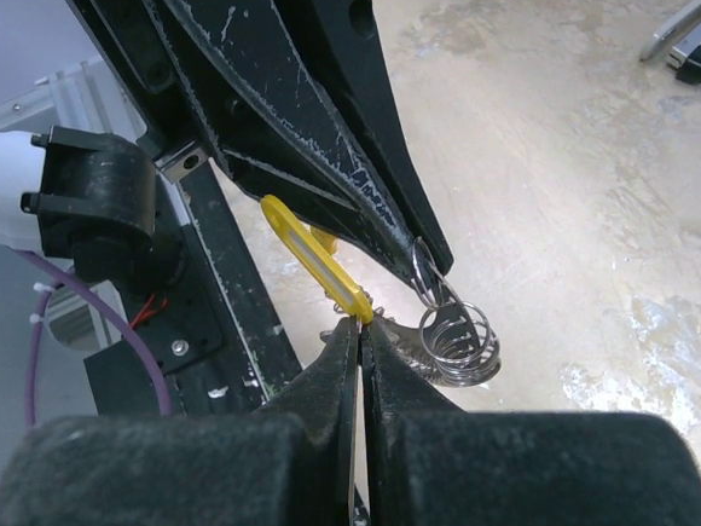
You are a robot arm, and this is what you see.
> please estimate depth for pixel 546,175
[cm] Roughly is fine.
43 centimetres
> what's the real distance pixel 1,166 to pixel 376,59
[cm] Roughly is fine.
27 centimetres
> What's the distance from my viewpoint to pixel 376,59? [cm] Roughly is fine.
12 centimetres
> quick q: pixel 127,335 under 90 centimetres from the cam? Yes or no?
yes
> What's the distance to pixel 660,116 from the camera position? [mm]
447 millimetres
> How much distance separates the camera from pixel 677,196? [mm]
410 millimetres
